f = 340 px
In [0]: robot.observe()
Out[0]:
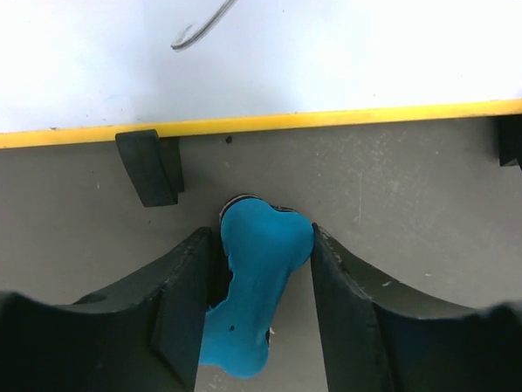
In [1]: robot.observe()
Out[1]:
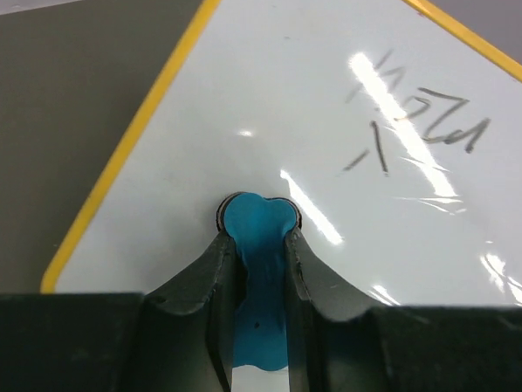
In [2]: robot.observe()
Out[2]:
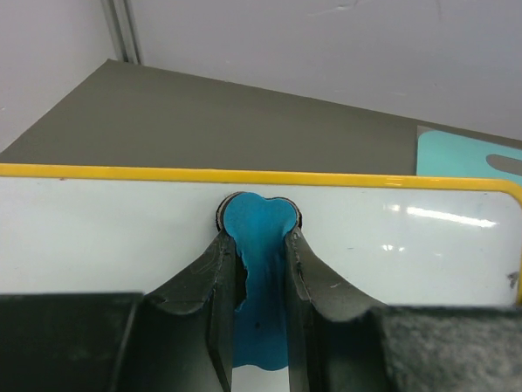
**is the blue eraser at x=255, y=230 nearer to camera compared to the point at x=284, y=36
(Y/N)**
Y

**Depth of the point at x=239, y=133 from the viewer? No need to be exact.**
44 cm

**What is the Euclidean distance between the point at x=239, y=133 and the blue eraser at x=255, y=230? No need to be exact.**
32 cm

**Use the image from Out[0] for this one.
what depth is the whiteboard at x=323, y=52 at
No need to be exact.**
11 cm

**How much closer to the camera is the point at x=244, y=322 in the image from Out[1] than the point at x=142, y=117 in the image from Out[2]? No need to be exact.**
33 cm

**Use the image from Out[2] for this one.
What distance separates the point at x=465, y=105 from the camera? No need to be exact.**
48 cm

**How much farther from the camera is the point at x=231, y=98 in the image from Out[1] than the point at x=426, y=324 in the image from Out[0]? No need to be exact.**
11 cm

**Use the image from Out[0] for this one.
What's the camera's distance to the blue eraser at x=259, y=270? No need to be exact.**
13 cm

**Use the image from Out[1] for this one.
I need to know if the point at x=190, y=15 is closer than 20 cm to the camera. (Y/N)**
N

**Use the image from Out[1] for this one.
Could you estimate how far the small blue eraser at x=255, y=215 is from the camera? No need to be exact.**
13 cm

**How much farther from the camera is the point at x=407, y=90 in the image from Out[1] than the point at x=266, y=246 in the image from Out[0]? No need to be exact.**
3 cm

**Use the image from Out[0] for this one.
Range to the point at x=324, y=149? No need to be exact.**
15 cm

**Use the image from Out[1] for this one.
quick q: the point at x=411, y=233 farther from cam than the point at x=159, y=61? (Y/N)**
N

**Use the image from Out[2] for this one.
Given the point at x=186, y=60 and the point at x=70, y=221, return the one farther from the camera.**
the point at x=186, y=60

